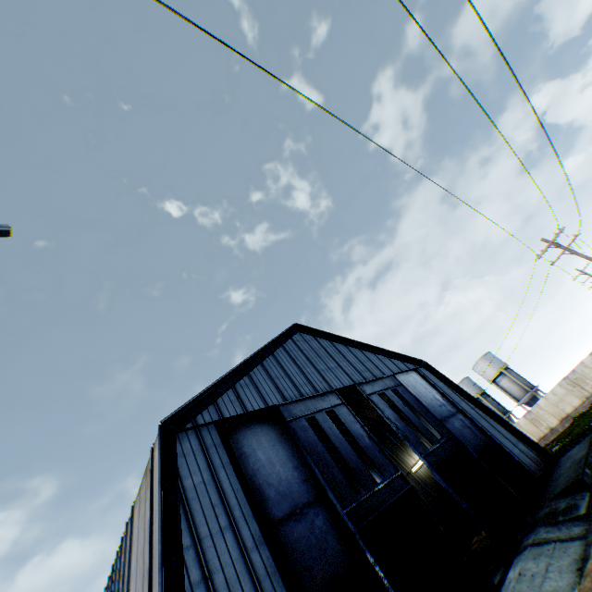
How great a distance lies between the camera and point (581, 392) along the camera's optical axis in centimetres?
3512

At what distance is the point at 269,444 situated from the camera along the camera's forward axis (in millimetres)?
13977

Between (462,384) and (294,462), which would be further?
(462,384)

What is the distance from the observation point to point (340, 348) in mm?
23547

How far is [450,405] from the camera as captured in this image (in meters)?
23.0

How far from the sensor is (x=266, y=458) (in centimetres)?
1330

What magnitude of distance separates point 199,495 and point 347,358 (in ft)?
47.2

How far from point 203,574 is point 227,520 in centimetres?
156

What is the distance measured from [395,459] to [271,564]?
24.0 meters

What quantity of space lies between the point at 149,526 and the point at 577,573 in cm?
1473

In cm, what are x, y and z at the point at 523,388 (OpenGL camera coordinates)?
(3404, -1394, -4438)

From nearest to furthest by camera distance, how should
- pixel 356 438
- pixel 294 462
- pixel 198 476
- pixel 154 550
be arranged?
1. pixel 154 550
2. pixel 198 476
3. pixel 294 462
4. pixel 356 438

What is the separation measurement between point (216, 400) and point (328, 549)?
7.44 m

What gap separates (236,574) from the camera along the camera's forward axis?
29.6ft

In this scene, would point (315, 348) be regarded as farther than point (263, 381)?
Yes

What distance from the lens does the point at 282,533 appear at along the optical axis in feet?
36.0

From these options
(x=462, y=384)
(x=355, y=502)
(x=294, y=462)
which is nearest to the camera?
(x=355, y=502)

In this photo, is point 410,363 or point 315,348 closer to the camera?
point 315,348

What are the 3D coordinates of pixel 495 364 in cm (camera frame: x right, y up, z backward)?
(3161, -1093, -4694)

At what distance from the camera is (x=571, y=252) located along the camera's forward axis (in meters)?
18.6

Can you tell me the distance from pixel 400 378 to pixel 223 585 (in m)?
18.1

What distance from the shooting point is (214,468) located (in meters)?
11.5

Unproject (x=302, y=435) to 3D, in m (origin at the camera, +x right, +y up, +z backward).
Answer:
(0.29, -6.77, -14.40)
